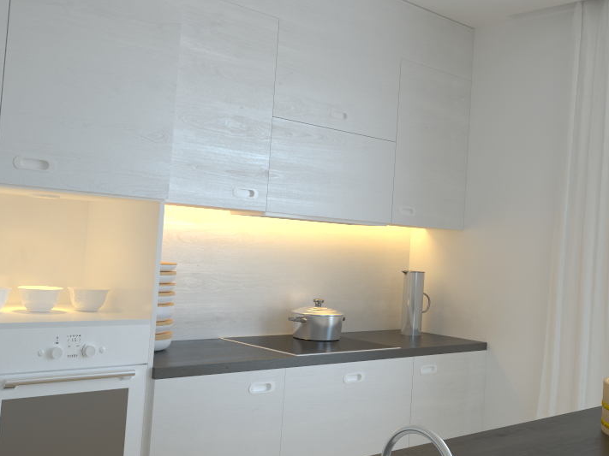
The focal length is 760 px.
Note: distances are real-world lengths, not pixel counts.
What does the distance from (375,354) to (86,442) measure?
138cm

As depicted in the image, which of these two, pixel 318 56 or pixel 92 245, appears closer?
pixel 92 245

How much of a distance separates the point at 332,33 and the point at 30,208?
154 centimetres

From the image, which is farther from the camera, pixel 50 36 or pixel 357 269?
pixel 357 269

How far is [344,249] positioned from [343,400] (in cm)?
103

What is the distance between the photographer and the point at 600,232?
351 centimetres

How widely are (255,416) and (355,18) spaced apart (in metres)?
1.90

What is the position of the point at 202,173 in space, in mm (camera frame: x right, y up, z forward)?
(-409, 222, 3082)

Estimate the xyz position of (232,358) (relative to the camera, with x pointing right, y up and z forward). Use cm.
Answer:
(-28, -52, 304)

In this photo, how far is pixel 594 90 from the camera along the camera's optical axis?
3.60 m

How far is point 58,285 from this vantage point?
3.11m

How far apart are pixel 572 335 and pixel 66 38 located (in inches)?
102

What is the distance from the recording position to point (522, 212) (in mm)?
3924

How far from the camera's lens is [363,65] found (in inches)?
144

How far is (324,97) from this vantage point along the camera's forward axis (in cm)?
350

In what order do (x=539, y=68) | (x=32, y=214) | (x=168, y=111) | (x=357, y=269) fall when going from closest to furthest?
(x=168, y=111)
(x=32, y=214)
(x=539, y=68)
(x=357, y=269)

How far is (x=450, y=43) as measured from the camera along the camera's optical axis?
410 centimetres

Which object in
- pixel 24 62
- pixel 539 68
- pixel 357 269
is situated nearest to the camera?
pixel 24 62

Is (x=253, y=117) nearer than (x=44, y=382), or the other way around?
(x=44, y=382)

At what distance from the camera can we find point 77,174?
253 cm

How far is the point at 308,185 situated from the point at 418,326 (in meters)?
1.21

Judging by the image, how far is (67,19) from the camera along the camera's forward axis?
2.49 meters

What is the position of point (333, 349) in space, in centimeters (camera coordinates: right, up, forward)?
(13, -55, 343)
